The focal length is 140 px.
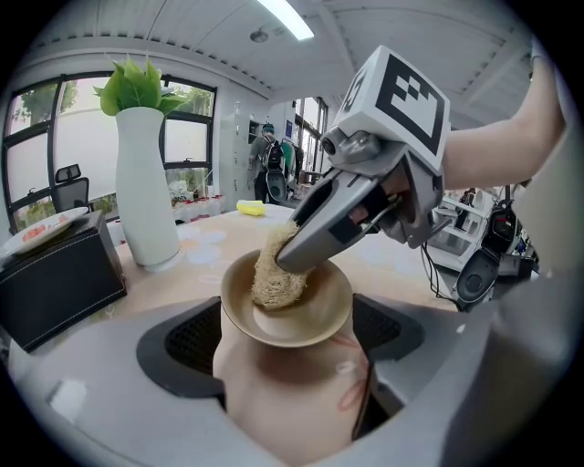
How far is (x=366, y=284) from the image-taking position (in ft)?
0.599

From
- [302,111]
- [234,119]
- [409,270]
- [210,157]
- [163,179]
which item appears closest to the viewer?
[163,179]

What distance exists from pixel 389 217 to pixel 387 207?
2.1 cm

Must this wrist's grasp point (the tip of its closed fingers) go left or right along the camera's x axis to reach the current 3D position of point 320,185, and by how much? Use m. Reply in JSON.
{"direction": "right", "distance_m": 0.028}

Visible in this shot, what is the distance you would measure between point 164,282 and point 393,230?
0.935ft

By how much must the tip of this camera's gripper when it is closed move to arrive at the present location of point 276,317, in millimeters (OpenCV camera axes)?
(-19, 34, 14)

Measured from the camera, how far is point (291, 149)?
129.34 inches

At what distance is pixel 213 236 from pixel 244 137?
2.386 m

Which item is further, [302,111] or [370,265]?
[302,111]

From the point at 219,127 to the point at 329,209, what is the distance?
2895mm

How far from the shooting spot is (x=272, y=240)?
134mm

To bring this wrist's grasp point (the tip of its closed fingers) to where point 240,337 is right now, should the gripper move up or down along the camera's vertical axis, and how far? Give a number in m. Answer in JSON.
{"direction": "down", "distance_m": 0.046}

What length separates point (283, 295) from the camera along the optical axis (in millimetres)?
139

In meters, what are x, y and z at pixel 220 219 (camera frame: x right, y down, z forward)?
(-0.196, -0.033, 0.375)

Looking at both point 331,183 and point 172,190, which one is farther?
point 172,190

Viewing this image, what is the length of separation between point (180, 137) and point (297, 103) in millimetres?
3980

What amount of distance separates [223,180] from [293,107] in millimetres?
3242

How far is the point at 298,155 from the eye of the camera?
3630mm

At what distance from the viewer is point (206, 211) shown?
2079mm

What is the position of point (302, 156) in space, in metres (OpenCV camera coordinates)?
(0.427, -2.195, 3.753)

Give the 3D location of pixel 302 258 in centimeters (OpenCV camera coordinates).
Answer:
(1.3, 2.5, 11.9)

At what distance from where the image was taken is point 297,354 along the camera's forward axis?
94 millimetres

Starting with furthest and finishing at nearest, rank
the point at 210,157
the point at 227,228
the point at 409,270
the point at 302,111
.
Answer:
1. the point at 302,111
2. the point at 210,157
3. the point at 227,228
4. the point at 409,270

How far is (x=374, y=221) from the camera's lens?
10.8 centimetres

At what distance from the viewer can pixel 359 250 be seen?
0.909 ft

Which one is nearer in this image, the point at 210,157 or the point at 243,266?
the point at 243,266

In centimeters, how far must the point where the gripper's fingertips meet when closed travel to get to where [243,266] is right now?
6.7
